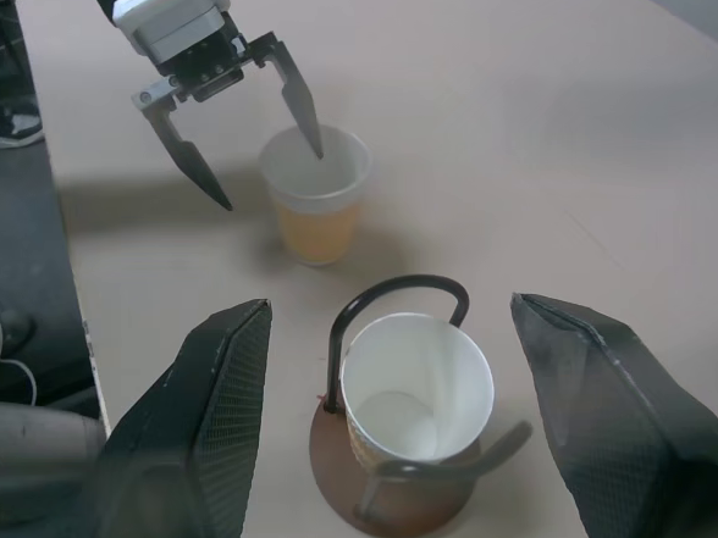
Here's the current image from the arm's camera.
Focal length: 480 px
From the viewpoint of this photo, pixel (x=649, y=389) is 6 centimetres away.
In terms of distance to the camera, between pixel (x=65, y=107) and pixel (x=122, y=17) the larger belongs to pixel (x=65, y=107).
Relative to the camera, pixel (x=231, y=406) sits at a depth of 7 centimetres.
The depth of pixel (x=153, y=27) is 22 centimetres.
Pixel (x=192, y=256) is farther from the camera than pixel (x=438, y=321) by 13 centimetres.
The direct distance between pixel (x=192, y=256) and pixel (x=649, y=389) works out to 34 centimetres.
